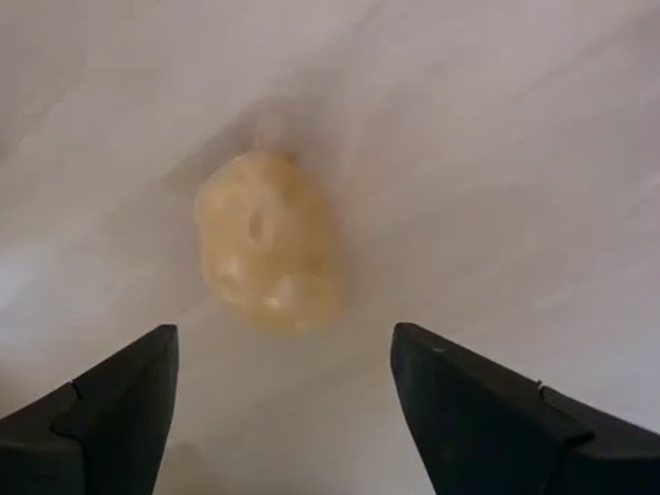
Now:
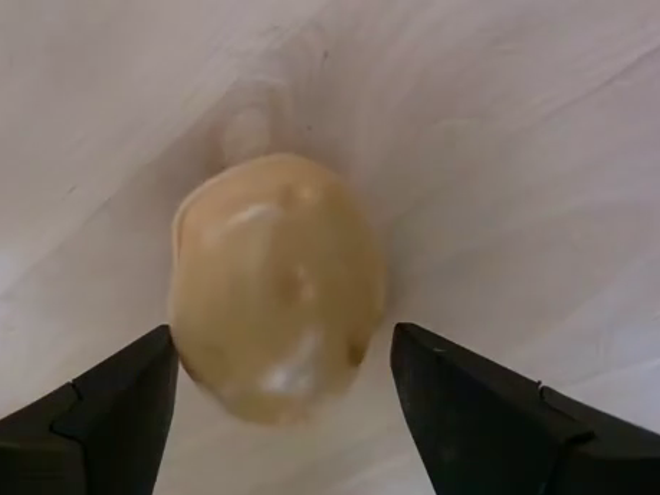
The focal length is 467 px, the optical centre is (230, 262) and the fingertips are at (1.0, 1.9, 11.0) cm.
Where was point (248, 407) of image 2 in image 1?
[256, 318]
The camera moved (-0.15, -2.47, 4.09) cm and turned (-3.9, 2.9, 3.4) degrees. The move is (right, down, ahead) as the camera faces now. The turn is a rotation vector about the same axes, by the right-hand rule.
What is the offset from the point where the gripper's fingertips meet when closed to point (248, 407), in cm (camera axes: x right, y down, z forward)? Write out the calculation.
Match in image 1: (256, 318)
Lens distortion: small
Corrected for the turn = (256, 318) rotated by (3.9, -2.9, -3.4) degrees = (235, 285)
Shift in y = 285 - 407 = -122 px
Pixels from centre = 285 - 262 = 23 px
Depth = (focal length · move down - pixels from centre · move ahead) / shift = (467 · (-2.47) - 23 · 4.09) / (-122) = (-1153.49 - 94.07) / (-122) = -1247.56 / (-122) = 10.2 cm
Right of the camera = (x - centre x) · depth / focal length = (248 - 230) · 10.2 / 467 = 0.4 cm
Down from the camera = (y - centre y) · depth / focal length = (407 - 262) · 10.2 / 467 = 3.2 cm
From the fingertips = (right, down, depth) - fingertips = (0.4, 3.2, 10.2) - (1.0, 1.9, 11.0) = (-0.6, 1.3, -0.8) cm
Between the fingers? yes
